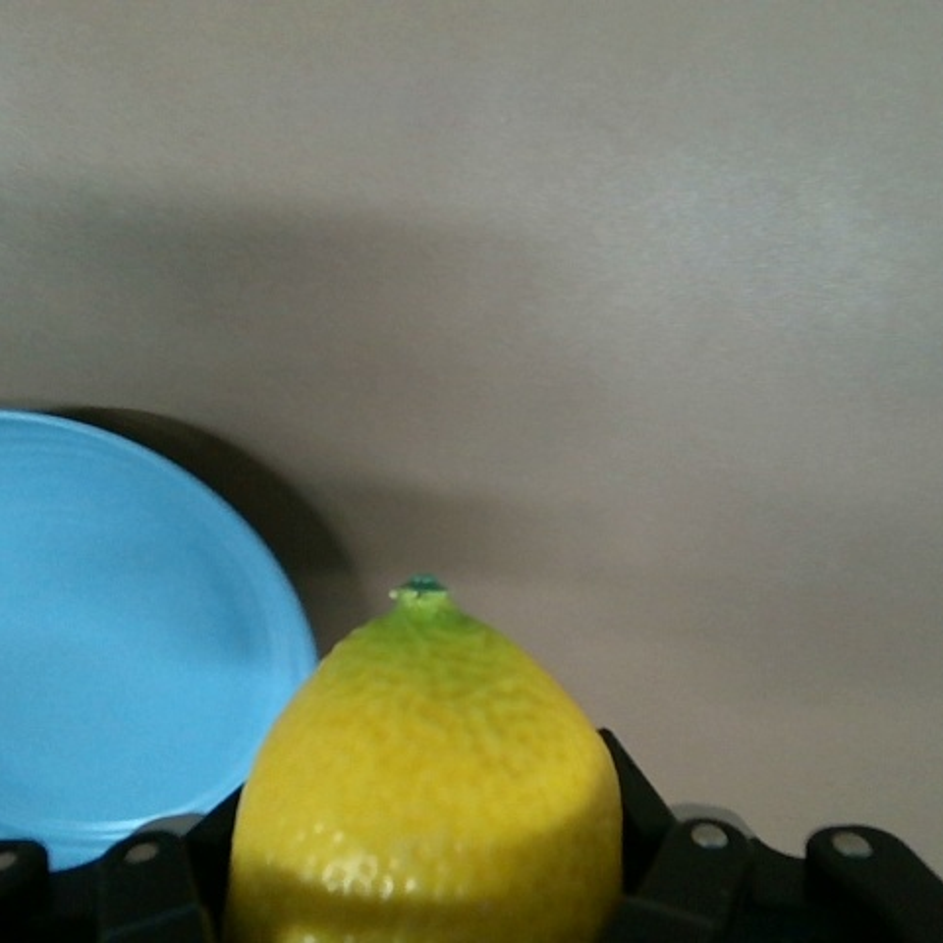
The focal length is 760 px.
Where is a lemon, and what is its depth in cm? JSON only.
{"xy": [429, 800], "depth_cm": 9.5}
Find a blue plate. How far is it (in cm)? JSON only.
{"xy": [93, 643], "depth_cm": 27.2}
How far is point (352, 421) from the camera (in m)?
0.26
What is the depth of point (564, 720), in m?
0.12
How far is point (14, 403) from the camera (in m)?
0.26
